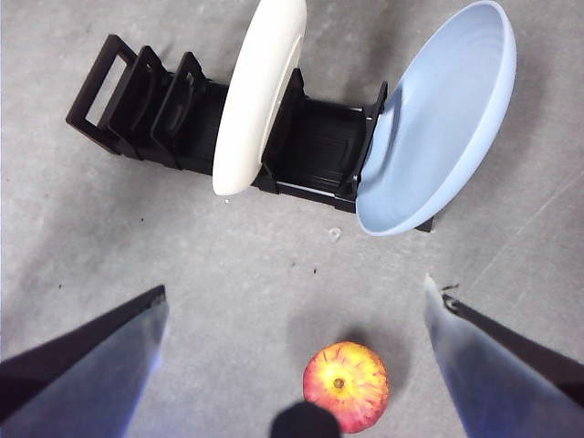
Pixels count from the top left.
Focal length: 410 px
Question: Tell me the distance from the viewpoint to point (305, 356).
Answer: Roughly 39.7 centimetres.

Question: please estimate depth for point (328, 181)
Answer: Roughly 43.7 centimetres.

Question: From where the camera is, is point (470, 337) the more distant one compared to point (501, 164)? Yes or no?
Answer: No.

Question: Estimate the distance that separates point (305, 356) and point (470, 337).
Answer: Roughly 32.7 centimetres.

